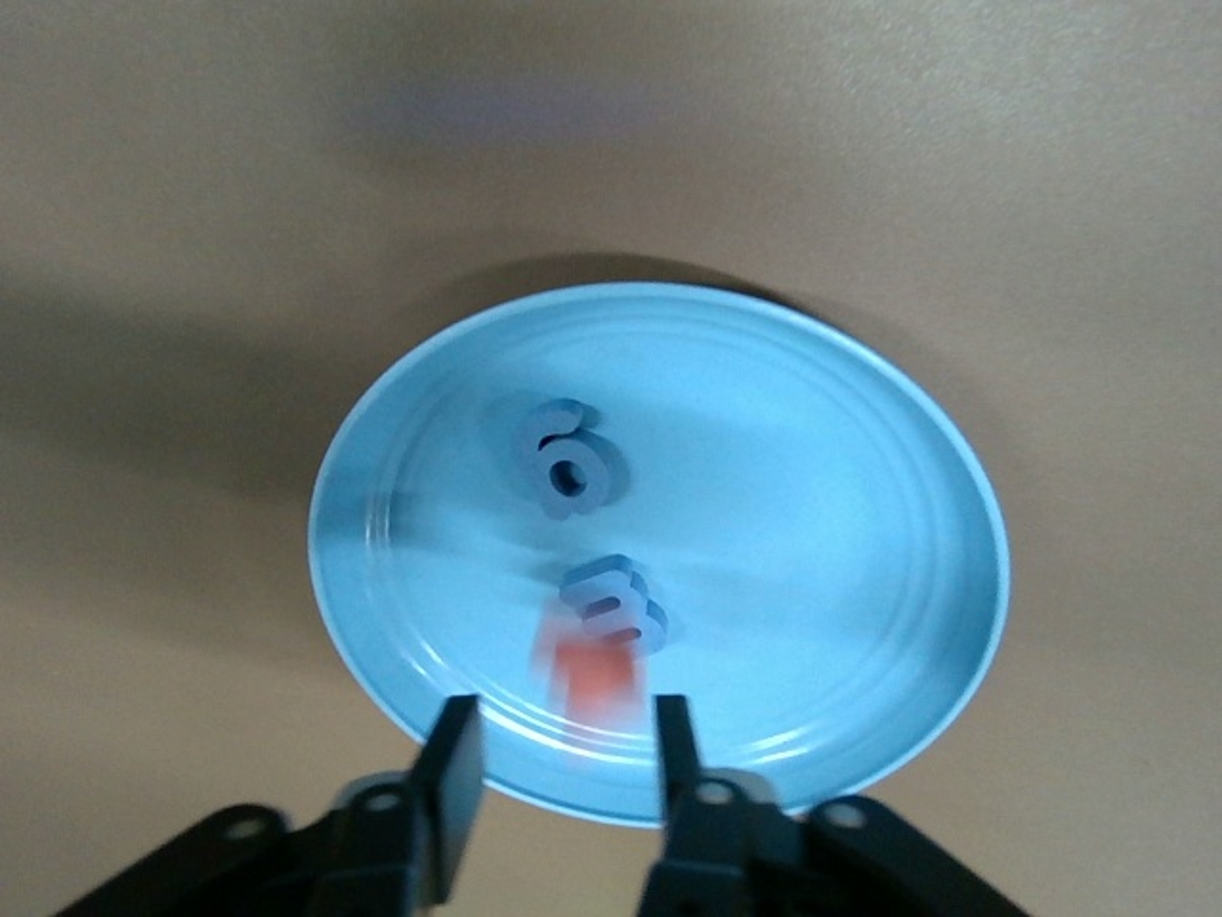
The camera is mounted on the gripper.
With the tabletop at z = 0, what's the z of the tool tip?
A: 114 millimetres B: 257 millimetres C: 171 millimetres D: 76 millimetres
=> D: 76 millimetres
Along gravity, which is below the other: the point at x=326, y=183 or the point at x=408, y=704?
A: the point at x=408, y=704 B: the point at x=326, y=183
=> B: the point at x=326, y=183
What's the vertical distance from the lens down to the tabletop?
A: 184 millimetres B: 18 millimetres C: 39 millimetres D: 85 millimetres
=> A: 184 millimetres
